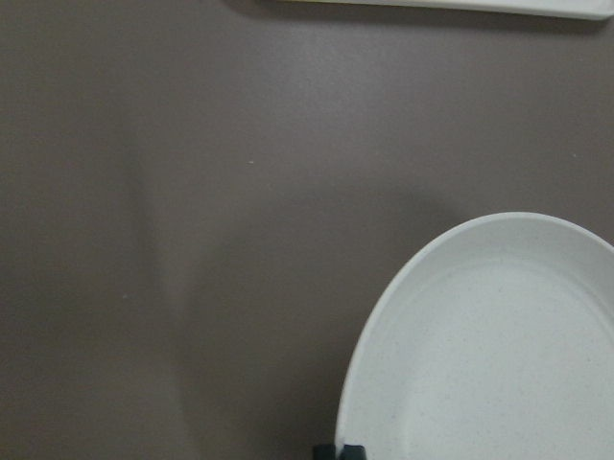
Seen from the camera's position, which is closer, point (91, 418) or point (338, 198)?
point (91, 418)

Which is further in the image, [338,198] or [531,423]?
[338,198]

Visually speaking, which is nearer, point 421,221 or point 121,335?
point 121,335

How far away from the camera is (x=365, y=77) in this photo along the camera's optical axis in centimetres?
29.8

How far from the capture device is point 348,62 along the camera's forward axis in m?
0.298

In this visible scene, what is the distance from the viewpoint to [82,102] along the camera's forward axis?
0.855 feet

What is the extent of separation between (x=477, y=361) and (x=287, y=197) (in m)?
0.140

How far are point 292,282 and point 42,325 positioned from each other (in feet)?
0.449

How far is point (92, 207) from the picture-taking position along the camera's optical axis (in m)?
0.253

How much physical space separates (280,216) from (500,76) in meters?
0.190

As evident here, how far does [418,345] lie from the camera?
203 mm

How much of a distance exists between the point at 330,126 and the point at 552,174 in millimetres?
161

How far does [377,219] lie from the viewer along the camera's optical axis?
282 mm

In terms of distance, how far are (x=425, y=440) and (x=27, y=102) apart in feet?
0.907

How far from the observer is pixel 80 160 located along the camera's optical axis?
25.5cm

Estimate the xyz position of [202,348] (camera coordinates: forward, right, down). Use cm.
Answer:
(25.1, -6.0, 6.6)

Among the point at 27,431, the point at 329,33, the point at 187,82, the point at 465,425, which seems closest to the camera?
the point at 465,425

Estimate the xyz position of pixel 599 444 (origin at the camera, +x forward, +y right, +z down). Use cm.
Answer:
(22.0, 14.4, 10.6)

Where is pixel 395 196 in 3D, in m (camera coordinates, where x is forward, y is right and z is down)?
(0.287, 0.056, -0.023)

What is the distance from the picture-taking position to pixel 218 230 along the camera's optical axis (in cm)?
26.4

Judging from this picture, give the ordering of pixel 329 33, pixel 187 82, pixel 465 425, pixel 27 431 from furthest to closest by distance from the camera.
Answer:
pixel 329 33 > pixel 187 82 > pixel 27 431 > pixel 465 425

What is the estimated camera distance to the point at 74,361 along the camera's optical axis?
0.238 m

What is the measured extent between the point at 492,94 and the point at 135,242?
0.258 m
